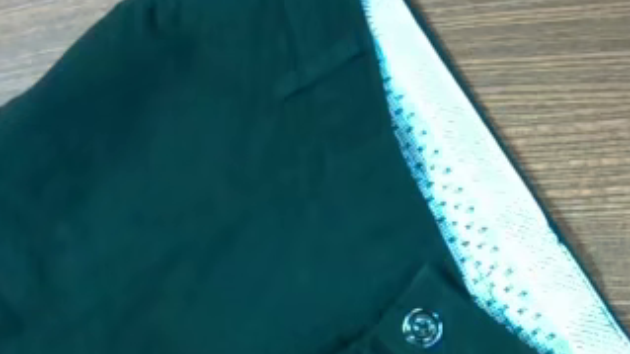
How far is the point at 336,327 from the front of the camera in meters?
0.264

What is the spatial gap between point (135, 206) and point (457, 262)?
0.152 m

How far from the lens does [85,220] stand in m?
0.317

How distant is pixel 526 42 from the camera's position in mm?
265

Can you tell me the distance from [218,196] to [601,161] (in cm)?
16.4

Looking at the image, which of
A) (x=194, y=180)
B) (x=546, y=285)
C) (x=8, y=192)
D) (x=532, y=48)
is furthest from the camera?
(x=8, y=192)

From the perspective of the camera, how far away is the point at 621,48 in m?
0.247

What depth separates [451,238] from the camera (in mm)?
252

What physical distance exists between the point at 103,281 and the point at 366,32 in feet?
0.542

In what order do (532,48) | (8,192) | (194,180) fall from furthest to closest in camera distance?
(8,192) > (194,180) > (532,48)

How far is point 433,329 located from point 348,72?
116mm

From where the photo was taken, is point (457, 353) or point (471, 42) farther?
point (471, 42)

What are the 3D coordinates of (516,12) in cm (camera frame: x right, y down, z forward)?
(8.6, -7.0, 27.0)

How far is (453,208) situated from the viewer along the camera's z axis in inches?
10.01

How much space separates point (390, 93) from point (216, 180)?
0.285 ft

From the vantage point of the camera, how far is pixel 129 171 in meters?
0.313

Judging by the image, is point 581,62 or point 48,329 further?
point 48,329

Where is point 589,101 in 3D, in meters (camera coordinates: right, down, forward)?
(0.110, -0.030, 0.248)

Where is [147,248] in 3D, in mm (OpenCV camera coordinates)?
(-75, 33, 303)

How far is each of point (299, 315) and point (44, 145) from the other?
0.494 feet

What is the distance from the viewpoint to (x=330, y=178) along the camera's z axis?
0.277 meters

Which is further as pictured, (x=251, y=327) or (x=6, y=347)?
(x=6, y=347)

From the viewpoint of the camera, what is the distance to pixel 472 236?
0.249 m
